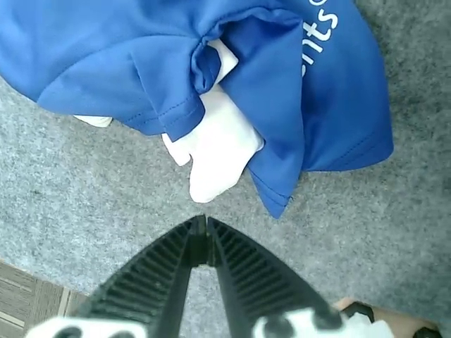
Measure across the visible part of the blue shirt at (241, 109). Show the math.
Real size ≈ 19.9 cm
Opposite edges: (45, 109), (389, 109)
Apparent size = 389 - 45 = 344 px
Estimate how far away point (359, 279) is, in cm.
24.3
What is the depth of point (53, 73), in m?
0.172
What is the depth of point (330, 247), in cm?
24.4
